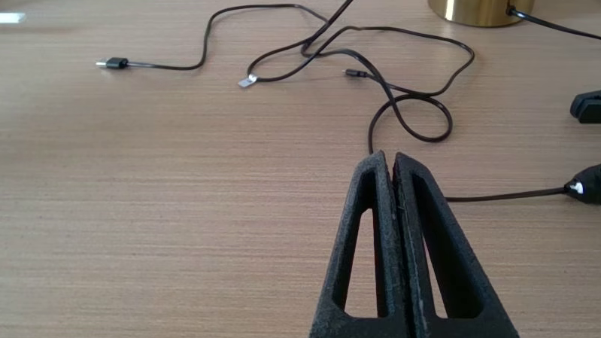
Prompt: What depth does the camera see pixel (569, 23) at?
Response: 20.6 inches

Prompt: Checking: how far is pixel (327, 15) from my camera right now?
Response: 22.6 inches

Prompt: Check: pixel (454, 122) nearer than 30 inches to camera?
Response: yep

